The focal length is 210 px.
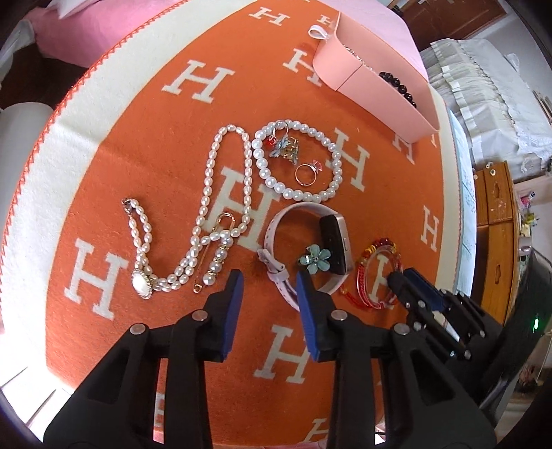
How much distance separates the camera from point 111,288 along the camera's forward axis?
0.338 feet

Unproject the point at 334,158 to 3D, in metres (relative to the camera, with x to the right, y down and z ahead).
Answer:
(0.053, -0.049, 0.167)

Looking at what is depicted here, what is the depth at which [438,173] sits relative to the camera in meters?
0.24

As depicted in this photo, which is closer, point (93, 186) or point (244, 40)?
point (93, 186)

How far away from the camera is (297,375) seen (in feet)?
0.43

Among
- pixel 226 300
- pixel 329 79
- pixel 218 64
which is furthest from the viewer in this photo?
pixel 329 79

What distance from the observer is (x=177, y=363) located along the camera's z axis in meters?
0.05

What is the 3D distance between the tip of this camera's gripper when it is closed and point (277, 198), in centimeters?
5.2

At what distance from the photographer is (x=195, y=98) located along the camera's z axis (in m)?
0.14

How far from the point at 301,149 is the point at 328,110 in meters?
0.06

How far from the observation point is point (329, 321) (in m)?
0.07

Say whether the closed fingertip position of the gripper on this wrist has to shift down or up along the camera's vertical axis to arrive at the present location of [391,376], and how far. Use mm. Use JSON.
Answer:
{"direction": "down", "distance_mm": 23}

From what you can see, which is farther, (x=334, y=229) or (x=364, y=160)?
(x=364, y=160)

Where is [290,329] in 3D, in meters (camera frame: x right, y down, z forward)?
(0.014, 0.080, 0.137)

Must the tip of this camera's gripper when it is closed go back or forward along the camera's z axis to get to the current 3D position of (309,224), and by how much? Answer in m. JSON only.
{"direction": "forward", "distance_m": 0.023}

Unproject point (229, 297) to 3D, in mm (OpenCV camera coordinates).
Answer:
(-19, 36, 90)

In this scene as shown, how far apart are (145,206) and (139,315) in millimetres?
71

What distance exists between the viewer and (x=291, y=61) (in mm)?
179

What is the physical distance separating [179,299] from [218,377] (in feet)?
0.21

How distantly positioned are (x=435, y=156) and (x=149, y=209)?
0.37m

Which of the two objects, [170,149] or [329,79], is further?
[329,79]

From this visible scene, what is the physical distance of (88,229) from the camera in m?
0.10

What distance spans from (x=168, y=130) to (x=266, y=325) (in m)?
0.15

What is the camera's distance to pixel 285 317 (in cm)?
13.8

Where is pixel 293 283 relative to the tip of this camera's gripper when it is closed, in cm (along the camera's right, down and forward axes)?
(1.6, 1.1, 1.2)

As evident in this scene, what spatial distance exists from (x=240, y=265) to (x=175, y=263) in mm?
42

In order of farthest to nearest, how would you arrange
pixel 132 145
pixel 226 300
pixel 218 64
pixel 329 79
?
pixel 329 79 → pixel 218 64 → pixel 132 145 → pixel 226 300
